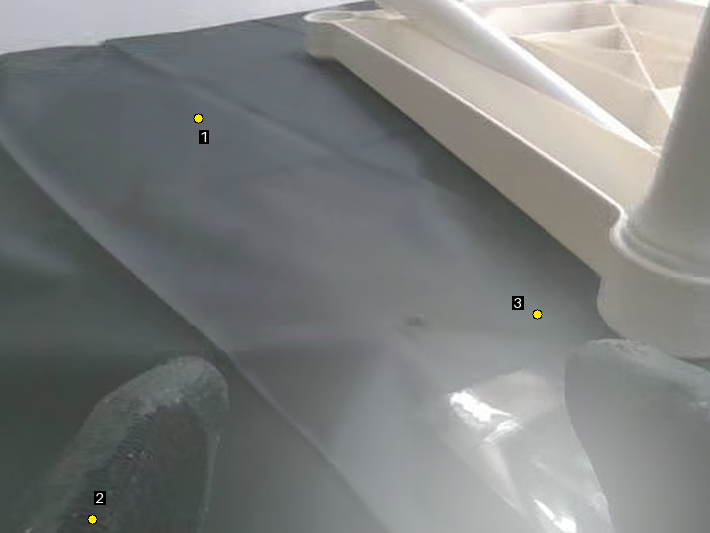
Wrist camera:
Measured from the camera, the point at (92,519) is 6.1 cm away.
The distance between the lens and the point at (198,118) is 44.7 cm.
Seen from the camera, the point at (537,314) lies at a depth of 24.8 cm.
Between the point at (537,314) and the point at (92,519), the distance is 21.2 cm.
